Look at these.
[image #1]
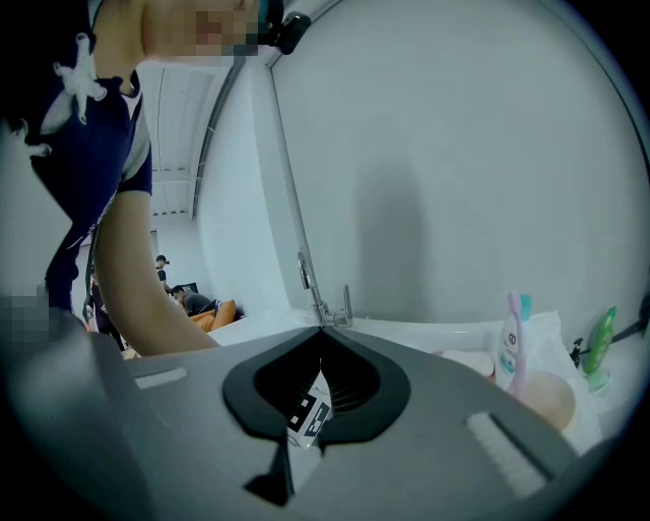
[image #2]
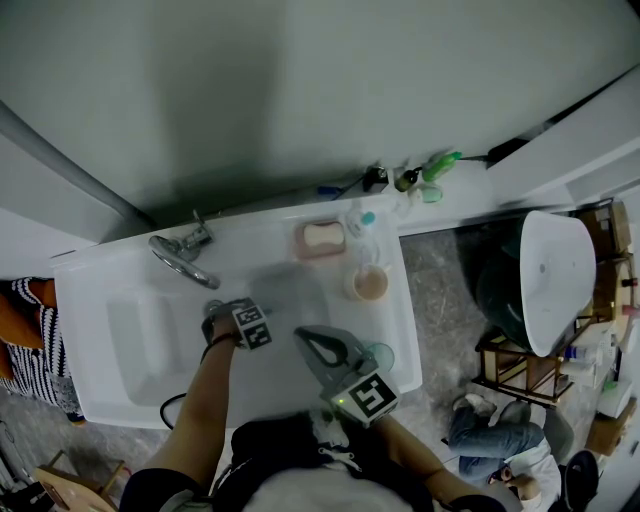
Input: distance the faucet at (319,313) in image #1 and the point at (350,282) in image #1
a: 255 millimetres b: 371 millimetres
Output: a
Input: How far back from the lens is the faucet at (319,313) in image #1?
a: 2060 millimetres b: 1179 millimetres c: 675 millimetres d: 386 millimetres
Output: d
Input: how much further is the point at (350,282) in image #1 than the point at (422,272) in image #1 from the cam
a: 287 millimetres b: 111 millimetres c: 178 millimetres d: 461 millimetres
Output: c
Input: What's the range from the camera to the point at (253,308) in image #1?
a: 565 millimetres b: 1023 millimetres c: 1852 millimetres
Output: b
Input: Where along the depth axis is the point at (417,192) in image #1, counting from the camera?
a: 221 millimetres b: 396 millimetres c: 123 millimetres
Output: b
